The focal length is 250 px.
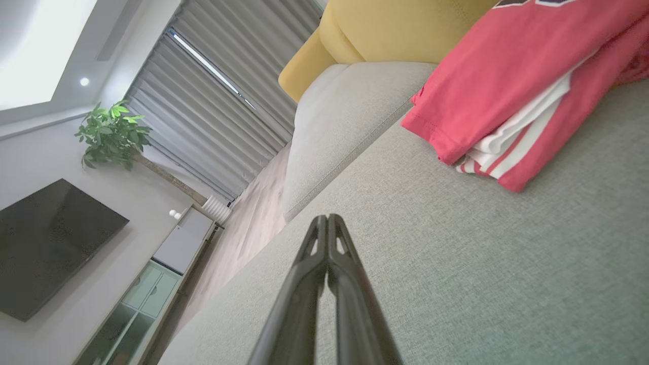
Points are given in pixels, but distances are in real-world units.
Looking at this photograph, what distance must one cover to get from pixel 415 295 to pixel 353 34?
135.4 centimetres

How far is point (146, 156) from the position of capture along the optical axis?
3.458m

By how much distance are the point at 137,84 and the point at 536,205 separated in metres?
4.387

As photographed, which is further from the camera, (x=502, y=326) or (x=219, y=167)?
(x=219, y=167)

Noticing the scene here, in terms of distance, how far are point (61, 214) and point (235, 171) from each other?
213.7 centimetres

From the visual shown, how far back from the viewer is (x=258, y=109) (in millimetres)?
3508

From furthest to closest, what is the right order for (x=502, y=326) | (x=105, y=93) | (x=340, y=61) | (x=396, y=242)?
(x=105, y=93) → (x=340, y=61) → (x=396, y=242) → (x=502, y=326)

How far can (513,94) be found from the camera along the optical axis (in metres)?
0.178

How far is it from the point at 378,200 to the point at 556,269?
16.8cm

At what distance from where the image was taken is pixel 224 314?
41.4 cm

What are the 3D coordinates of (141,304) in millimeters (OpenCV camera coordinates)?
(-1423, 788, 1894)

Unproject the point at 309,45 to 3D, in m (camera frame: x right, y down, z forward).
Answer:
(-0.151, -1.537, 2.422)

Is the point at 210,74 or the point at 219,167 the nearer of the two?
the point at 210,74

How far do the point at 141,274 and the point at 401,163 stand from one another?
2468 mm

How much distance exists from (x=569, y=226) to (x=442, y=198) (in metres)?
0.088

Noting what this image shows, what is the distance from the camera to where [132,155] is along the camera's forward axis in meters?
3.018

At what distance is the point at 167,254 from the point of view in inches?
92.01

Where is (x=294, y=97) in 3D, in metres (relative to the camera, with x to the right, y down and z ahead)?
(-0.322, -1.122, 2.662)

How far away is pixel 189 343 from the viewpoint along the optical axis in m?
0.458

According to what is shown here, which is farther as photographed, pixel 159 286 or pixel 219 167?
pixel 219 167

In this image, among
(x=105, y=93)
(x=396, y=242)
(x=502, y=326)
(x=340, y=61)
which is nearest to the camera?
(x=502, y=326)

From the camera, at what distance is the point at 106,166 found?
9.419ft

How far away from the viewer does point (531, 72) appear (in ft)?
0.578
